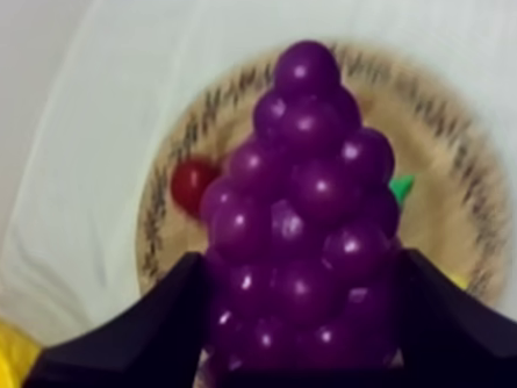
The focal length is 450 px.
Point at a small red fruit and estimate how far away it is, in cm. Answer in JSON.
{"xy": [192, 181], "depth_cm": 36.8}
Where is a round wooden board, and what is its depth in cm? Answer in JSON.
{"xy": [467, 173], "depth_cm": 32.6}
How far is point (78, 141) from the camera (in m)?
0.499
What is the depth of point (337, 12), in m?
0.411
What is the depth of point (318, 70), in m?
0.126
